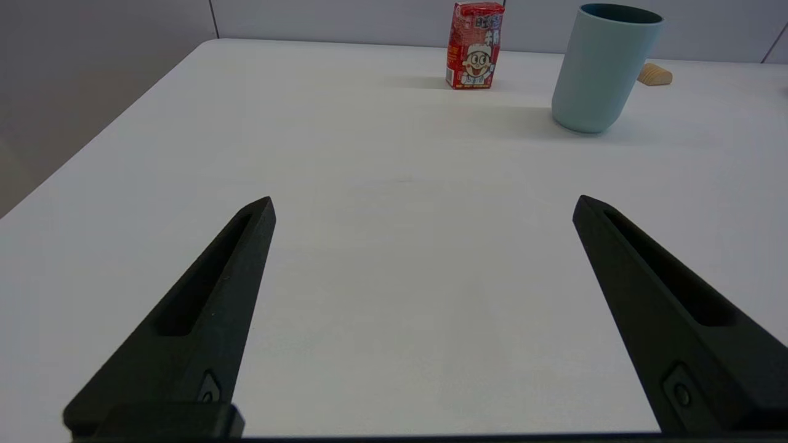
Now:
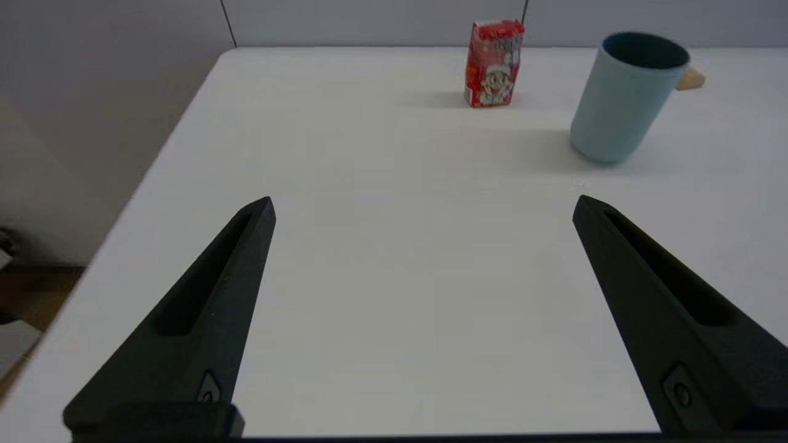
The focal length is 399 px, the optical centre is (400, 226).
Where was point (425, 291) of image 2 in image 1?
[410, 230]
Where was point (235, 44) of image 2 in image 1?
[218, 35]
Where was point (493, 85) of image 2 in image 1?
[474, 65]
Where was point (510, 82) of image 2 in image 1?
[490, 63]
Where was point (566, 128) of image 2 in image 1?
[547, 105]
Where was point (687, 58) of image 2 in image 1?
[663, 19]
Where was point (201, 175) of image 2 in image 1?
[170, 131]
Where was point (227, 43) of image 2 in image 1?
[209, 34]
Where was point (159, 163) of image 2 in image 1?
[124, 122]
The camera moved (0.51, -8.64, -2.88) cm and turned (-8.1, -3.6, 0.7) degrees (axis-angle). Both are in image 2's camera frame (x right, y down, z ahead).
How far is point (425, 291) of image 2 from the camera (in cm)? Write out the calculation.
In image 1: (410, 230)
Lens distortion: small
With the camera's turn undone = (410, 230) rotated by (8.1, 3.6, -0.7) degrees = (435, 173)
Disparity in y = 173 - 291 = -118 px
Pixels from centre = 173 - 226 = -53 px
Depth = (focal length * move down - pixels from centre * move ahead) / disparity = (399 * (-8.64) - (-53) * (-2.88)) / (-118) = (-3447.36 - 152.64) / (-118) = -3600 / (-118) = 30.5 cm
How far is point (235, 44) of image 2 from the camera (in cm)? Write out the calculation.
In image 1: (218, 35)
Lens distortion: small
With the camera's turn undone = (218, 35) rotated by (8.1, 3.6, -0.7) degrees = (231, -31)
Disparity in y = -31 - 44 = -75 px
Pixels from centre = -31 - 226 = -257 px
Depth = (focal length * move down - pixels from centre * move ahead) / disparity = (399 * (-8.64) - (-257) * (-2.88)) / (-75) = (-3447.36 - 740.16) / (-75) = -4187.52 / (-75) = 55.8 cm
